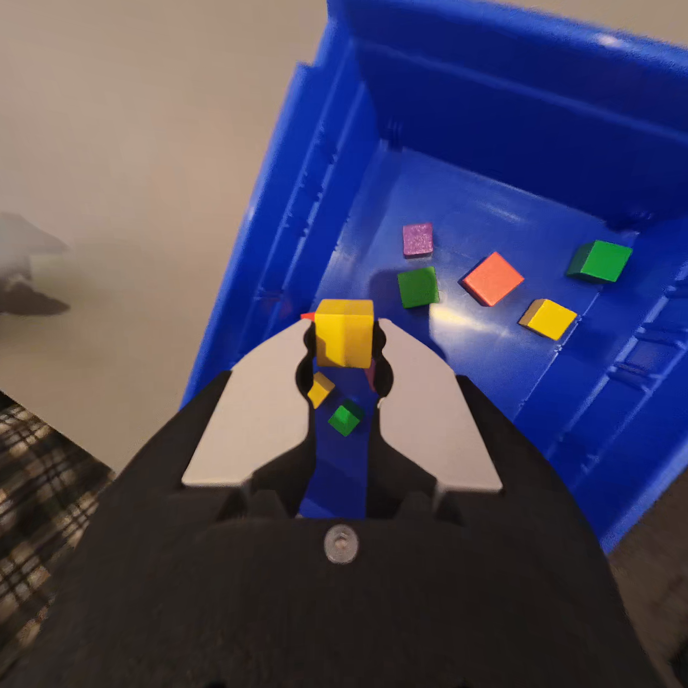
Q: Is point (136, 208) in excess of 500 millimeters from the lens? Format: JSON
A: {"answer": false}
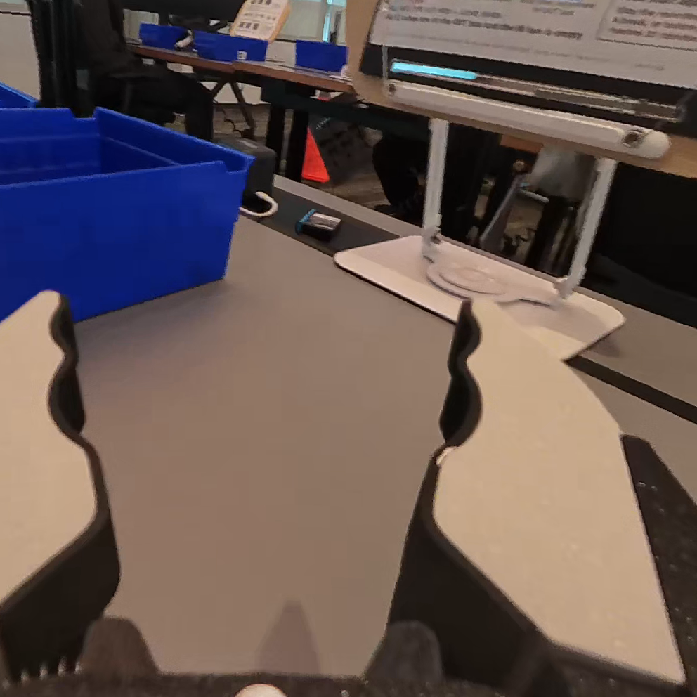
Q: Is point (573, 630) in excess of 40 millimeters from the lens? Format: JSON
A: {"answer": true}
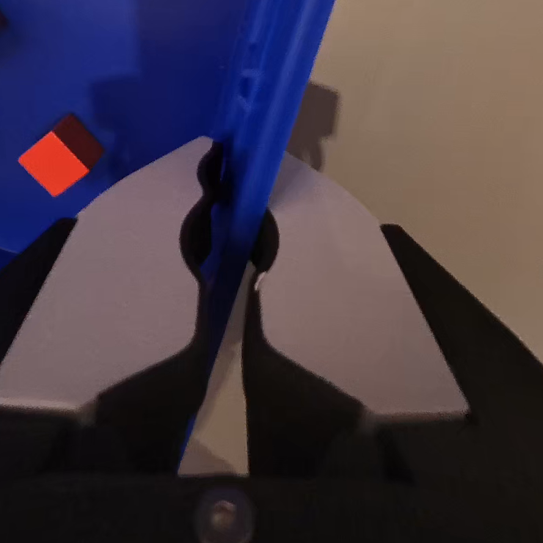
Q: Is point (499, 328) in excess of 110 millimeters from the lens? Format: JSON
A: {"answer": false}
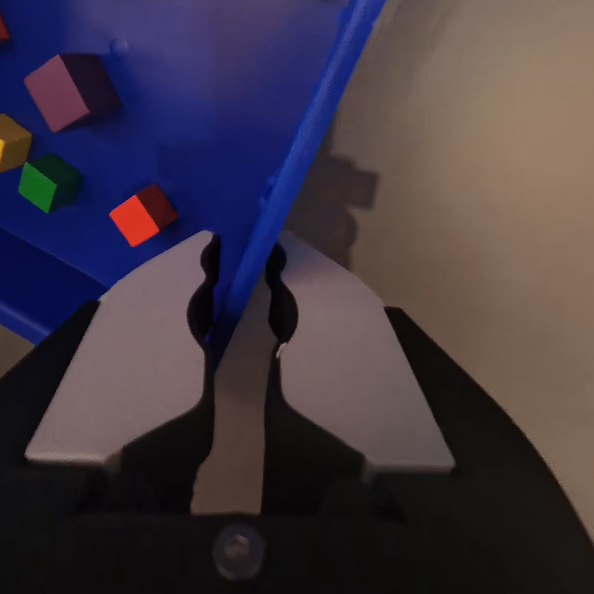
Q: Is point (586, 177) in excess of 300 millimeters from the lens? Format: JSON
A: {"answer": false}
